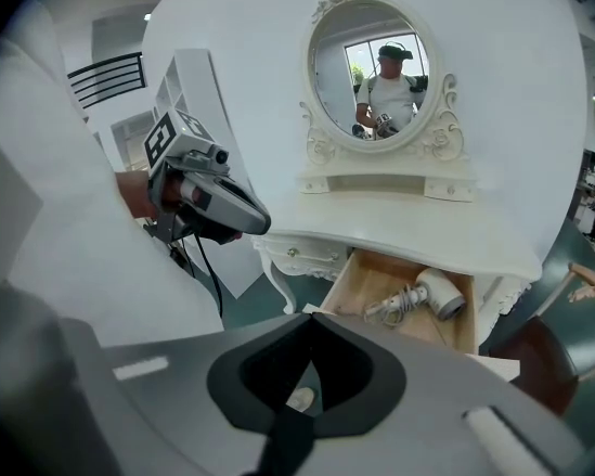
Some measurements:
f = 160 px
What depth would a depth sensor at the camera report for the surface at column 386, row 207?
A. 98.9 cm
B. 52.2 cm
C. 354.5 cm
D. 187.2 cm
B. 52.2 cm

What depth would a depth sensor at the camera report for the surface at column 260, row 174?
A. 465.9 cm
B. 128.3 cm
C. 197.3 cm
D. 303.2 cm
B. 128.3 cm

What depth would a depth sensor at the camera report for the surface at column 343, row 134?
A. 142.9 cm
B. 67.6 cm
B. 67.6 cm

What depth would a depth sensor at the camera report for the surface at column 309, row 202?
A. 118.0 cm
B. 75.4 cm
B. 75.4 cm

